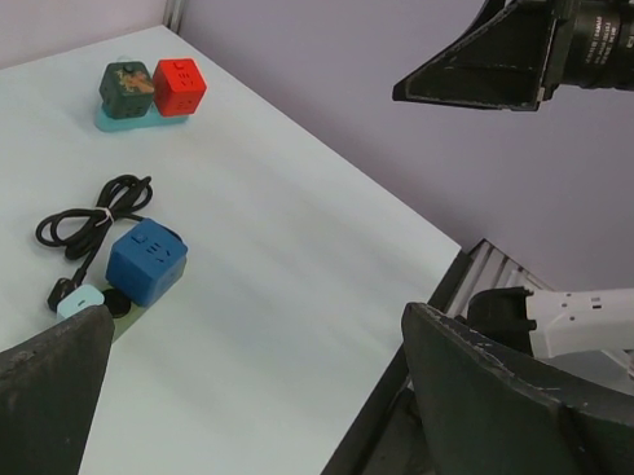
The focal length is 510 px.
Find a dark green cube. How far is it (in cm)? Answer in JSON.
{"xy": [128, 91], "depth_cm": 67.4}
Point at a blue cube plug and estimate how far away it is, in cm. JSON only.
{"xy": [148, 259], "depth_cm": 51.3}
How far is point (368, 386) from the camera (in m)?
0.618
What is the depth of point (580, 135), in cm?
72.4
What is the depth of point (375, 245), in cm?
78.4
